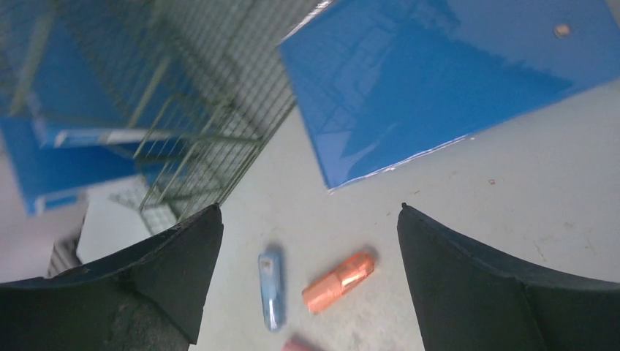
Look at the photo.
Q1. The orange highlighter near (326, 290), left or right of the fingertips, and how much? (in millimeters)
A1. right: 15 millimeters

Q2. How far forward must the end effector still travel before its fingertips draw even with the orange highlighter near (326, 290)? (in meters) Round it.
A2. 0.02 meters

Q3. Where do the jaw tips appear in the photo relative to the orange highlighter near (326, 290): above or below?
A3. above

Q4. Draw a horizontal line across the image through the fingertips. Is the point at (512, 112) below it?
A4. no

